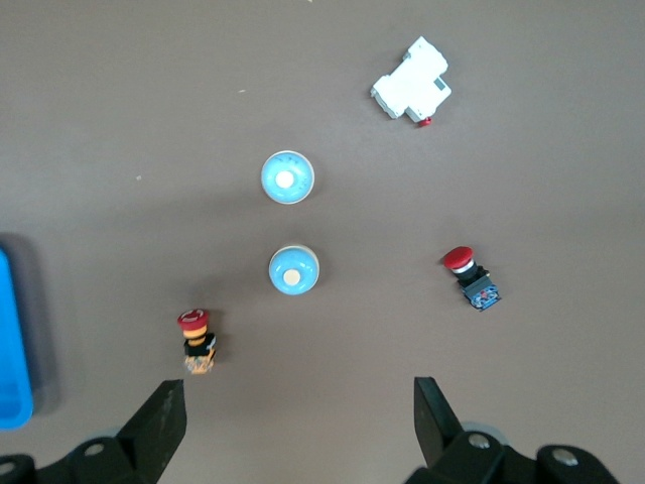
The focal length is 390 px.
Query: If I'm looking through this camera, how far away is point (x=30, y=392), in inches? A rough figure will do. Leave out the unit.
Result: 20
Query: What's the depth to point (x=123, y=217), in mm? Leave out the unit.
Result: 494
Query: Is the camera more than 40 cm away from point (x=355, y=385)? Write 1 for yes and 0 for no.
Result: 1
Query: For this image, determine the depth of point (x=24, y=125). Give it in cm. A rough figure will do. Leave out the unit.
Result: 47
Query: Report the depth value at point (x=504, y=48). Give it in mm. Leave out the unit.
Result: 448
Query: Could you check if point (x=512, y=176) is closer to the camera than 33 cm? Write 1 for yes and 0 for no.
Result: 0
